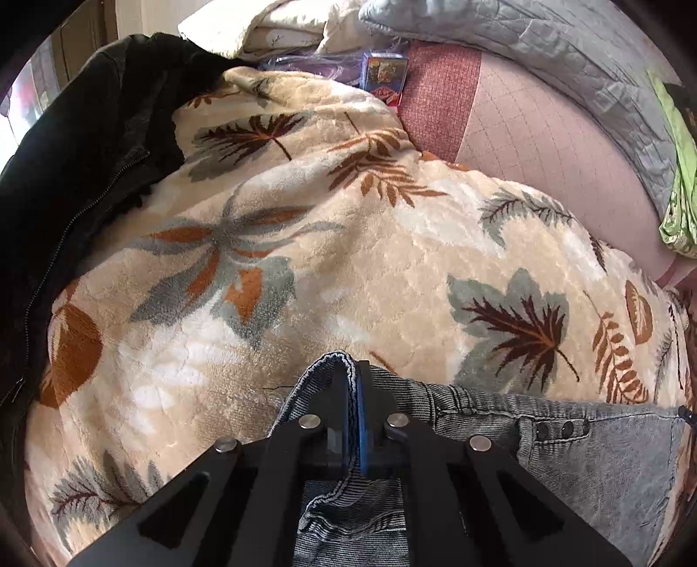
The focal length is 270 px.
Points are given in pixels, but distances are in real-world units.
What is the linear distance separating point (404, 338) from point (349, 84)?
332mm

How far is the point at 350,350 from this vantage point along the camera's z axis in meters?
0.160

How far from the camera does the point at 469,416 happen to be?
0.125 meters

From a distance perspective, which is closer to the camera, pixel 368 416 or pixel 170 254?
pixel 368 416

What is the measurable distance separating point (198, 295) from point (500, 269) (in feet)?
0.802

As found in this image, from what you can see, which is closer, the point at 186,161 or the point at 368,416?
the point at 368,416

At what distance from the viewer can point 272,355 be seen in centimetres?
13.6

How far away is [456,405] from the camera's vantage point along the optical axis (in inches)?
5.07

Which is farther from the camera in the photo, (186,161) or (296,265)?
(186,161)

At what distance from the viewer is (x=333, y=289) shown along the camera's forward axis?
0.570 feet

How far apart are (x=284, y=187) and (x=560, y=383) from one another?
0.282m

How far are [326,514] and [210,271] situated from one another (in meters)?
0.161

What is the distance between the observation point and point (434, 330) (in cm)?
17.5

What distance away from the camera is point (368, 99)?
275 mm

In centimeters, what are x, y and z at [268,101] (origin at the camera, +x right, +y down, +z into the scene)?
(-10.0, -25.2, 26.1)

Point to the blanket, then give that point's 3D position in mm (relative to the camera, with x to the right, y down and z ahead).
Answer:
(370, 279), at (16, -15, 186)

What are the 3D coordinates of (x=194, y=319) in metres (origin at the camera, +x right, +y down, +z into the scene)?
(-0.094, 0.012, 0.145)

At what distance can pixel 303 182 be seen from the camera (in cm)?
20.4

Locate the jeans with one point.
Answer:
(587, 441)
